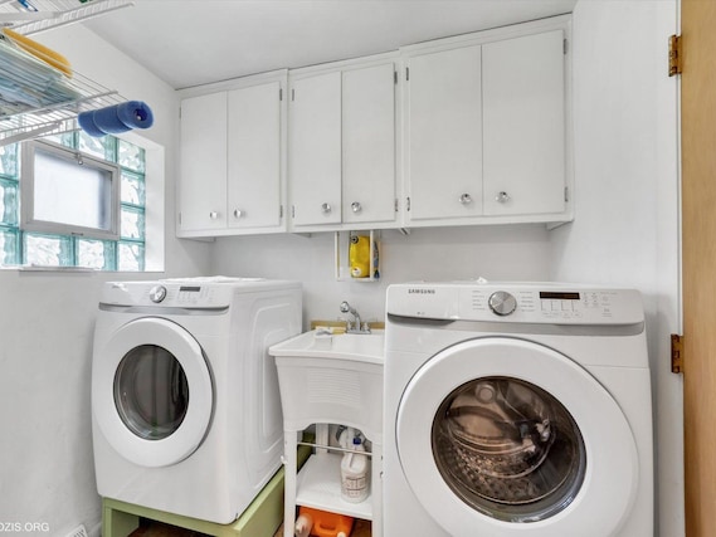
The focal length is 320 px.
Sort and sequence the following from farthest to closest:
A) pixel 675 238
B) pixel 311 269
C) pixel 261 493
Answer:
pixel 311 269
pixel 261 493
pixel 675 238

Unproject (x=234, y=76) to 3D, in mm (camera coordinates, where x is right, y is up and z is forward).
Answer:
(-694, 1084, 1820)

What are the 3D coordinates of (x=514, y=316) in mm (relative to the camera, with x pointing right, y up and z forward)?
(425, -130, 874)

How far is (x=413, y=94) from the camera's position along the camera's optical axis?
156 cm

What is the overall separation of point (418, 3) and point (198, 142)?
4.45 ft

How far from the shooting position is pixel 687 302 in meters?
0.79

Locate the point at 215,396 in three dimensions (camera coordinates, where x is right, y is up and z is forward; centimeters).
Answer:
(-52, -47, 117)

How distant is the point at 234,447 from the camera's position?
122 cm

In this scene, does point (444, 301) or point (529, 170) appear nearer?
point (444, 301)

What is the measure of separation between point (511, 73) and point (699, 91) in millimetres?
828

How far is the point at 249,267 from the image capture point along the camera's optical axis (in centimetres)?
213

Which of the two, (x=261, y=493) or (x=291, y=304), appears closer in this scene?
(x=261, y=493)

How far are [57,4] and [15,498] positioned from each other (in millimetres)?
1592

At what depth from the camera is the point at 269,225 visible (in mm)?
1778

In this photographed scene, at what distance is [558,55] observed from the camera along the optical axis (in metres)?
1.39

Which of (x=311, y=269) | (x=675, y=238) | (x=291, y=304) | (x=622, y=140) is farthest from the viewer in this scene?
(x=311, y=269)

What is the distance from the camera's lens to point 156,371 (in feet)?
4.34

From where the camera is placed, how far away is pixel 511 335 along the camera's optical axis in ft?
2.86

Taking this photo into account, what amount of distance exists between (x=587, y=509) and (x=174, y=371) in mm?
1394

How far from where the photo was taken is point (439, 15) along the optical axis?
1.40 meters

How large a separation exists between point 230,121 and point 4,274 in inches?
47.9

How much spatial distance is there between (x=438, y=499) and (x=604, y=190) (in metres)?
1.16
